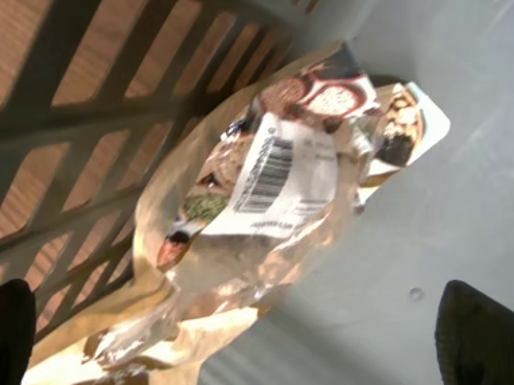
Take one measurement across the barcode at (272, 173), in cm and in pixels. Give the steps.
Real span ~ 2.4 cm
Edges: (254, 211), (289, 140)
Apparent span = sqrt((289 - 254)**2 + (211 - 140)**2) = 79 px
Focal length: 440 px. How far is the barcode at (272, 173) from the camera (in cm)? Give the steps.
Distance = focal length * real span / apparent span = 440 * 2.4 / 79 = 13.4 cm
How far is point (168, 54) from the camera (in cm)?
10.5
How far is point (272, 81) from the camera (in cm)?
12.0
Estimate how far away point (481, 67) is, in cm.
18.9
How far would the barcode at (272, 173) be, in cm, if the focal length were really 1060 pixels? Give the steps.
Distance = focal length * real span / apparent span = 1060 * 2.4 / 79 = 32.2 cm
